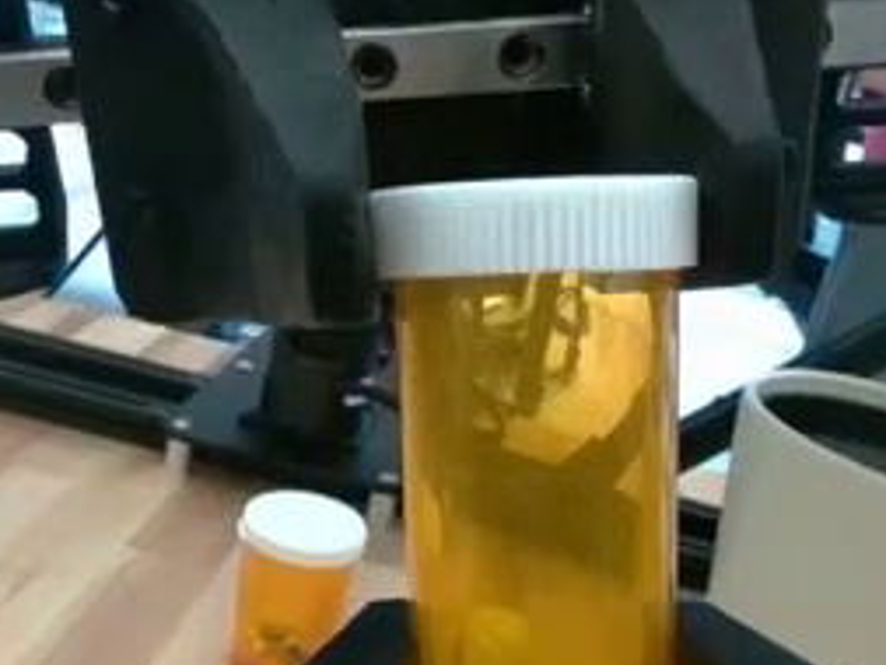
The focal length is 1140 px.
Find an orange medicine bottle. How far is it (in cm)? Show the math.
Pixel: (530, 267)
Opposite edges: (411, 560), (674, 560)
Size in pixels = 674 - 411 = 263 px
Real size ≈ 2.2 cm
Distance = focal length · real size / size in pixels = 1140 · 2.2 / 263 = 9.5 cm
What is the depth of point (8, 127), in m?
0.158
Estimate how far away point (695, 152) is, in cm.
10.5
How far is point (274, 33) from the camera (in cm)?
11.8
